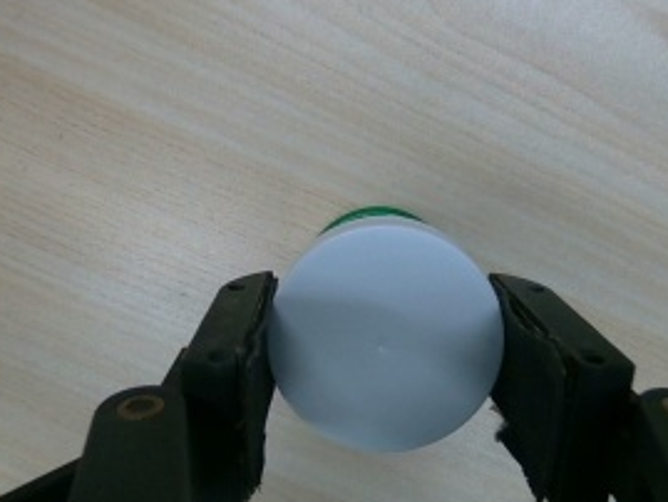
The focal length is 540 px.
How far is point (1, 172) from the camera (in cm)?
14.3
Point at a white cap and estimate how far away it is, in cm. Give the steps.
Pixel: (386, 336)
Edge pixels: (299, 258), (470, 414)
Span in the image = sqrt((470 - 299)^2 + (414 - 258)^2) = 231 px
Actual span: about 3.9 cm
Depth = focal length * actual span / span in the image = 540 * 3.9 / 231 = 9.1 cm
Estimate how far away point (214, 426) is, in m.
0.07
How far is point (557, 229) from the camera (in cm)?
13.9
